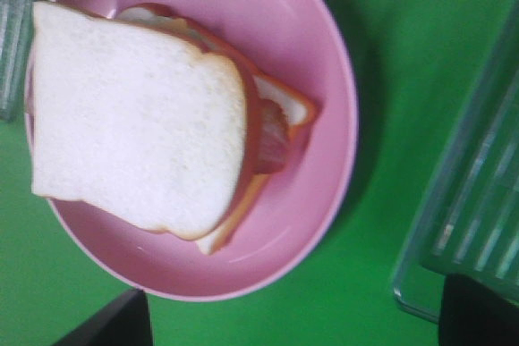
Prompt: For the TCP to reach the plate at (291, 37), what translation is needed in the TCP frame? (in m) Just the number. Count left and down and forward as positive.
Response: (-0.006, -0.067, 0.153)

